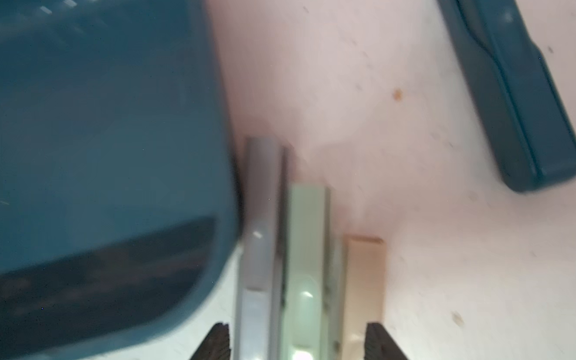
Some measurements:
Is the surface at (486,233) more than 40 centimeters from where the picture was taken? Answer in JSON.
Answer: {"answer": false}
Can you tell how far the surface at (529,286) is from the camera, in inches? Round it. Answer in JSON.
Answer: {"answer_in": 7}
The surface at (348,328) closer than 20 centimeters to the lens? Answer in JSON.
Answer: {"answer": true}
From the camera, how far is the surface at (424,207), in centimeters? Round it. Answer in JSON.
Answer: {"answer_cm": 18}
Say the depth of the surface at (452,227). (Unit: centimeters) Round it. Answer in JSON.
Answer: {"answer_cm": 18}
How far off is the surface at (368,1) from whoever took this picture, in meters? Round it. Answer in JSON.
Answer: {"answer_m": 0.20}
